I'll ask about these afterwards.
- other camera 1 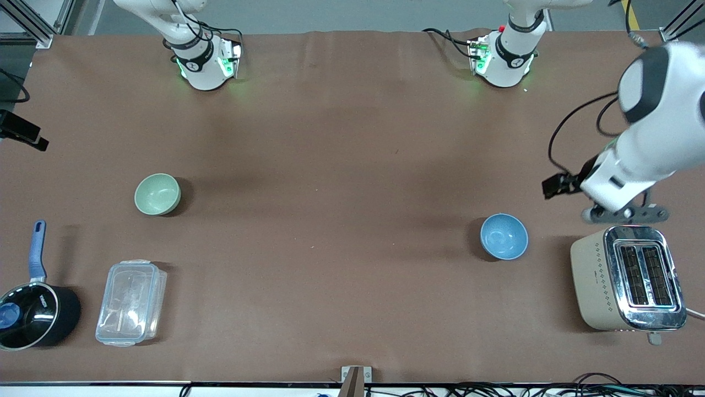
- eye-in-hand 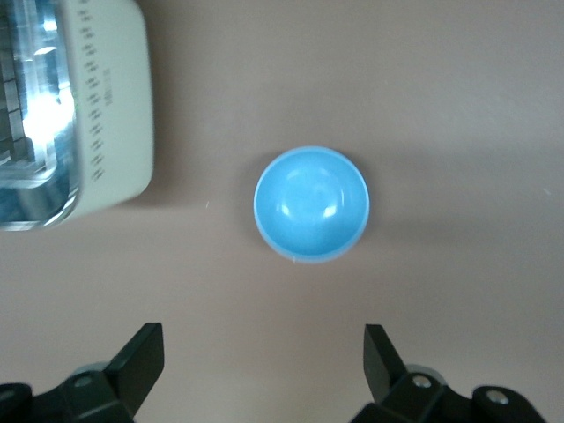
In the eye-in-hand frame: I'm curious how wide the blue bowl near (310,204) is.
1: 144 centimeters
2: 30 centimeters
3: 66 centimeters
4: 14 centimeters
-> 4
